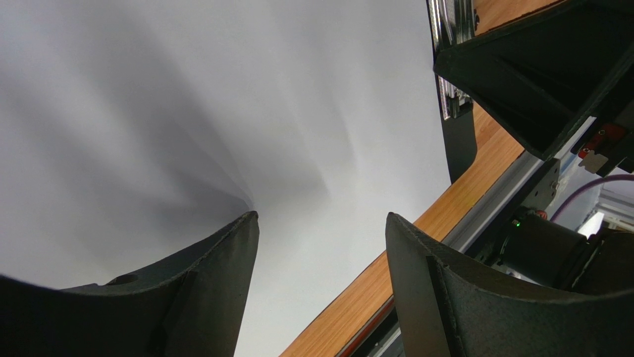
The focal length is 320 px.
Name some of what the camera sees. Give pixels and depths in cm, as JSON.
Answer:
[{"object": "paper", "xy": [223, 96], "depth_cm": 12.4}]

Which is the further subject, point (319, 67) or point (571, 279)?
point (571, 279)

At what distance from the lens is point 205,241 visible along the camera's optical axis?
10.5cm

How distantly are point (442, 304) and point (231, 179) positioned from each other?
0.315ft

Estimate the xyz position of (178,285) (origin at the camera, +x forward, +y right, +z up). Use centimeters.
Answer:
(6.9, -3.1, -2.2)

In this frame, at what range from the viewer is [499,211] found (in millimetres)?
323

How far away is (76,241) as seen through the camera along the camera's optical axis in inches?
4.43

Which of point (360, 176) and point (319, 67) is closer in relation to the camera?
point (319, 67)

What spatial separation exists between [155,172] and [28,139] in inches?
1.44

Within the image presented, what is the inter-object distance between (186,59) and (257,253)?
0.315 feet

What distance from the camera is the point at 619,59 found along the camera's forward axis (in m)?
0.117

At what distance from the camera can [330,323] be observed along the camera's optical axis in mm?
227

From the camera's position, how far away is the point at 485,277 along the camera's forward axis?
78 mm

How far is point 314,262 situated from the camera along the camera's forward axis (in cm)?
19.3

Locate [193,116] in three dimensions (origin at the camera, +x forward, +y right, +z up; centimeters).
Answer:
(12.0, -4.8, 2.5)

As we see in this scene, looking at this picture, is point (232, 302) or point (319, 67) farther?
point (319, 67)

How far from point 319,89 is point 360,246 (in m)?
0.110

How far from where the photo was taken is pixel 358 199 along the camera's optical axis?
19.5 cm
